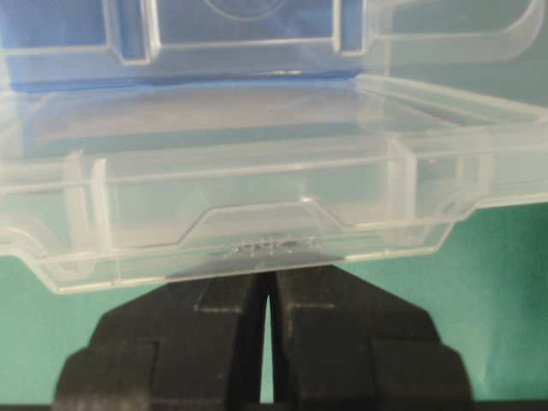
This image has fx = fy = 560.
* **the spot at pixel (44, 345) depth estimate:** 26.6 centimeters
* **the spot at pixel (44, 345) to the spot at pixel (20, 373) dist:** 2.0 centimeters
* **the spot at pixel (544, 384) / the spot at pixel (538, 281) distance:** 6.7 centimeters
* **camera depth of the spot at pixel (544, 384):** 30.9 centimeters
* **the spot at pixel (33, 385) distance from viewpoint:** 27.3 centimeters
